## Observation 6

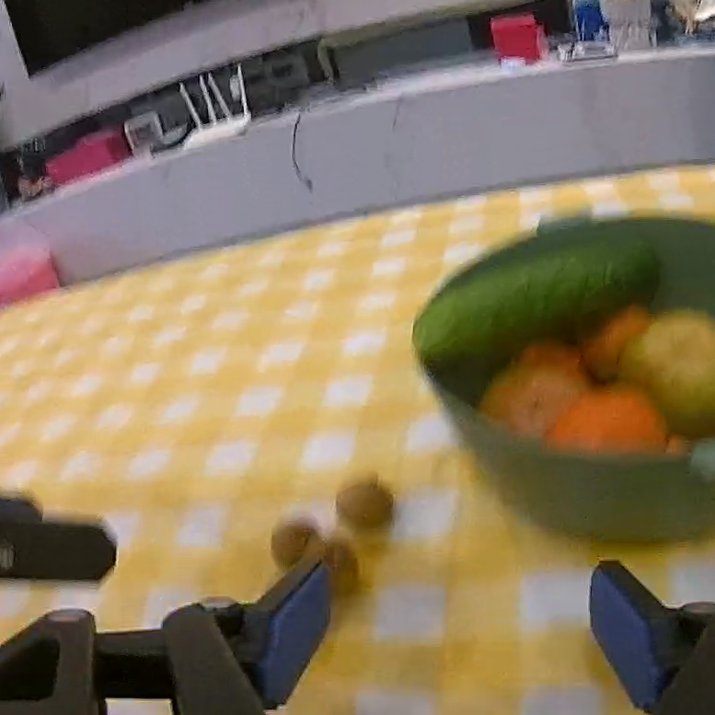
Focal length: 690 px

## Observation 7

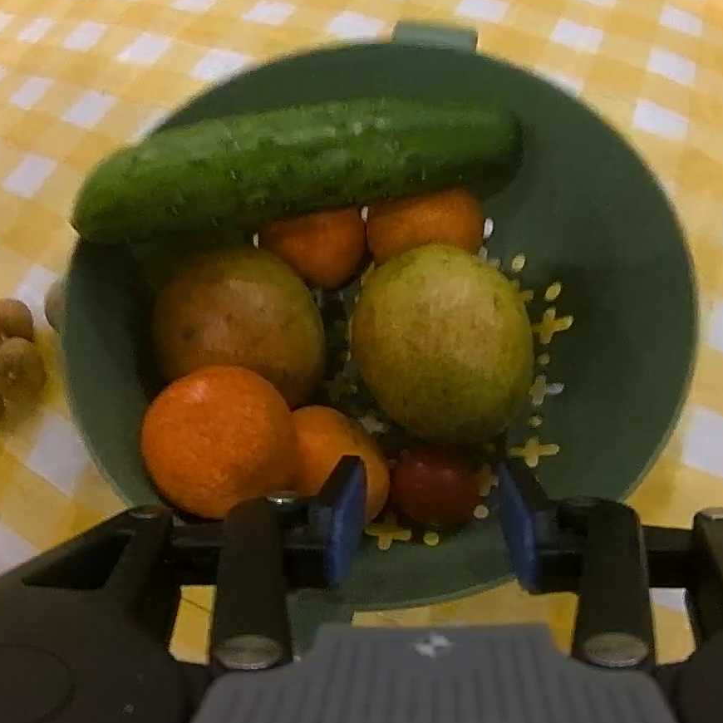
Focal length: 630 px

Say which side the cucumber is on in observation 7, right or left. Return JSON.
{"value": "left"}
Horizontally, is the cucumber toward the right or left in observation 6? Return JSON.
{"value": "right"}
